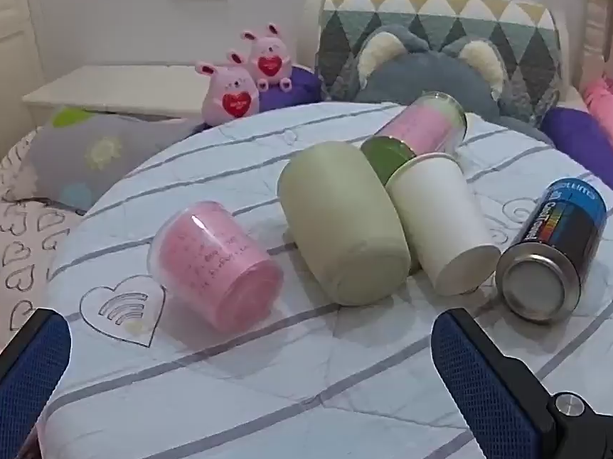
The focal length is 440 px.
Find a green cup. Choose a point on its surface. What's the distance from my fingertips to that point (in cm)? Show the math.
Where the fingertips would meet: at (247, 299), depth: about 13.1 cm
Green cup: at (342, 217), depth: about 26.9 cm
Ahead = object depth - fingertip depth = 26.9 - 13.1 = 13.8 cm
Right of the fingertips: about 5.9 cm
Down from the fingertips: about -1.5 cm
Distance = sqrt(ahead^2 + right^2 + down^2) = sqrt(13.8^2 + 5.9^2 + (-1.5)^2) = 15.1 cm
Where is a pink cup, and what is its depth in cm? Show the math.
Location: (204, 258)
Opposite edges: (168, 220), (262, 318)
Apparent span = sqrt((262 - 168)^2 + (318 - 220)^2) = 136 px
Physical span: about 8.6 cm
Depth = focal length * physical span / apparent span = 440 * 8.6 / 136 = 27.8 cm
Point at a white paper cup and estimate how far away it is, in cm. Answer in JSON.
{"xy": [444, 227], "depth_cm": 26.7}
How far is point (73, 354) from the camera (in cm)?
25.4
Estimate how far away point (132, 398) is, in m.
0.225
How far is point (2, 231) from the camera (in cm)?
108.1
